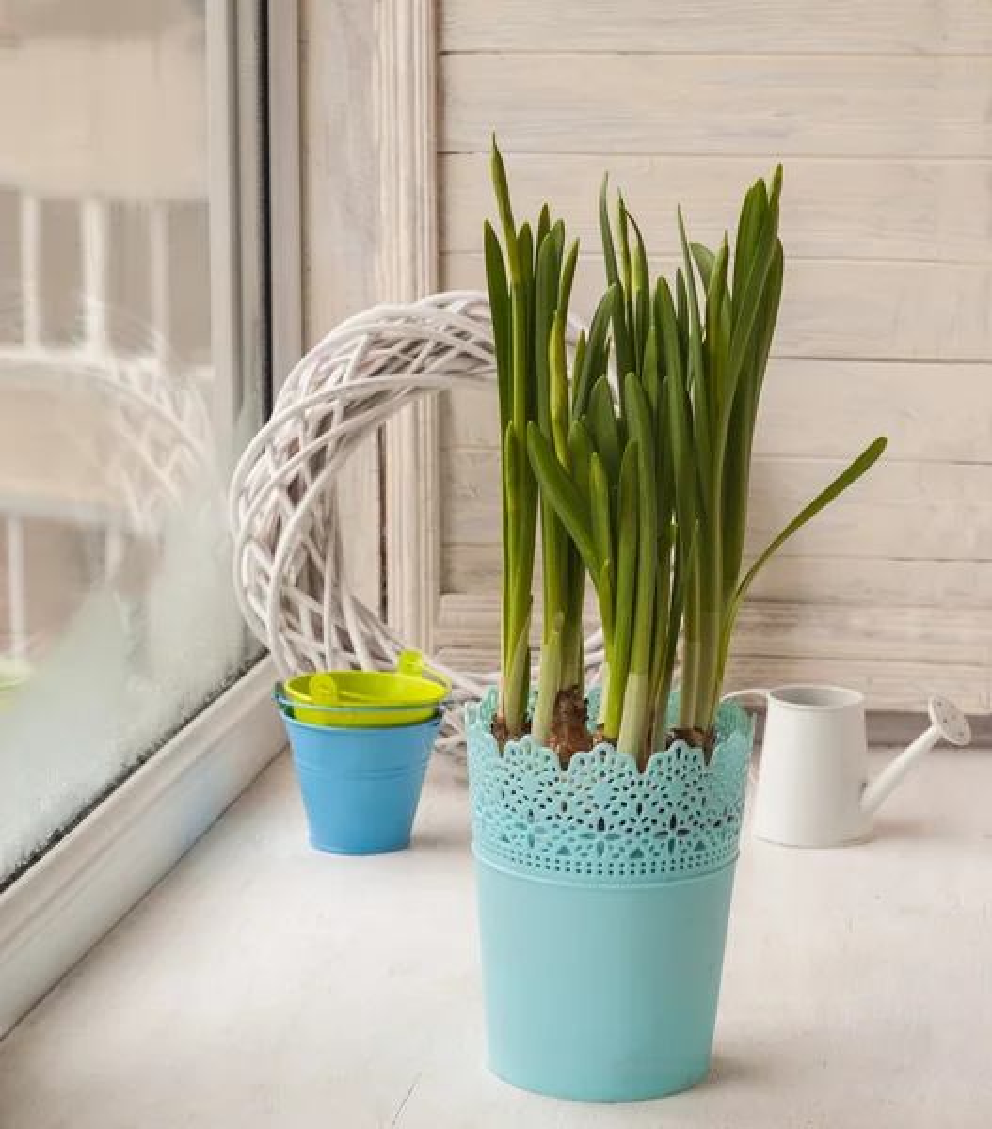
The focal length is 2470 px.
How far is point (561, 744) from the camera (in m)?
1.152
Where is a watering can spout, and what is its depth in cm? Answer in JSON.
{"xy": [917, 749], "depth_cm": 147.9}
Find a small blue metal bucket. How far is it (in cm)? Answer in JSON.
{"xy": [360, 783], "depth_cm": 145.2}
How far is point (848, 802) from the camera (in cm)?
147.8
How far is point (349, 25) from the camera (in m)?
1.720
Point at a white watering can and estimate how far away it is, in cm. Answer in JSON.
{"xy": [831, 764], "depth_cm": 147.0}
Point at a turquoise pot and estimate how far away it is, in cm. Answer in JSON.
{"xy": [605, 909], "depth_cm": 113.4}
